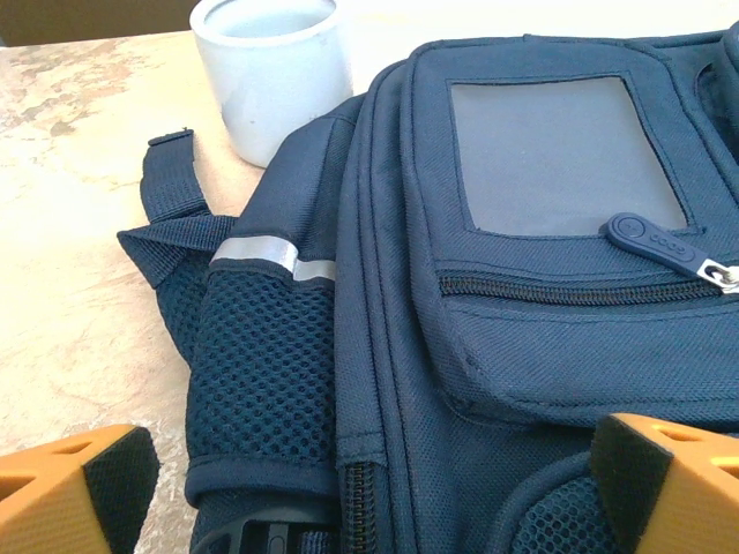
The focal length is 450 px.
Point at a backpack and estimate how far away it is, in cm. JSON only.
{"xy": [432, 297], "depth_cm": 13.2}
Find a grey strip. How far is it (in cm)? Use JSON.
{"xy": [278, 251], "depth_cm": 15.7}
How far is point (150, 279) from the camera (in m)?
0.18
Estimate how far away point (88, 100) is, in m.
0.31
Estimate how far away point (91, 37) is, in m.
0.39
